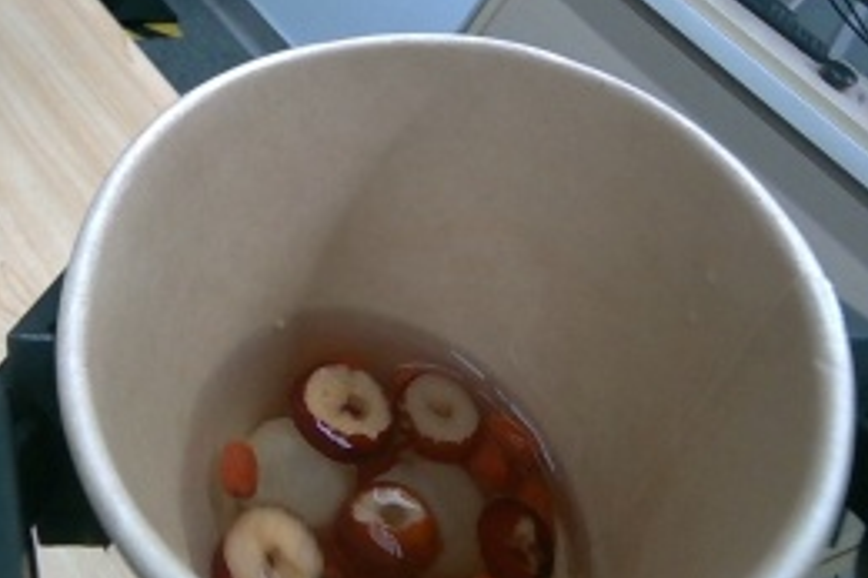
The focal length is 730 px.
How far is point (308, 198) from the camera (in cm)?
11.0
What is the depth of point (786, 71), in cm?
120.4
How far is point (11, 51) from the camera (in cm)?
48.5
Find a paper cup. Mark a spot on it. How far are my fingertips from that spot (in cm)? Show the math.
Where the fingertips would meet: pixel (405, 246), depth: about 11.2 cm
Paper cup: pixel (452, 342), depth: about 13.6 cm
Forward = object depth - fingertip depth = 13.6 - 11.2 = 2.4 cm
Right of the fingertips: about 1.1 cm
Down from the fingertips: about 1.9 cm
Distance = sqrt(forward^2 + right^2 + down^2) = sqrt(2.4^2 + 1.1^2 + 1.9^2) = 3.3 cm
